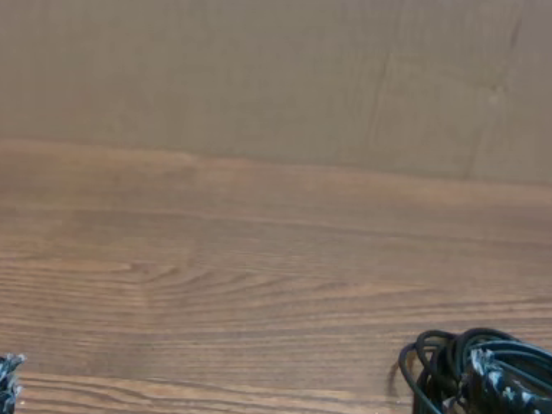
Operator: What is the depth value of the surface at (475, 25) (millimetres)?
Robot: Somewhere near 561 mm.
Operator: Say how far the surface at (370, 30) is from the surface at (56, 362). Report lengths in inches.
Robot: The distance is about 18.8 in.
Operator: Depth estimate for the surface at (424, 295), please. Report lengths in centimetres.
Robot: 40.4 cm from the camera.
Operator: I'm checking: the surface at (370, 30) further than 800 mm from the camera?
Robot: no
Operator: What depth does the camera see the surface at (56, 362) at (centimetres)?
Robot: I'd estimate 29.0 cm.
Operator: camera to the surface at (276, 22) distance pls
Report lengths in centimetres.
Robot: Somewhere near 54.5 cm.
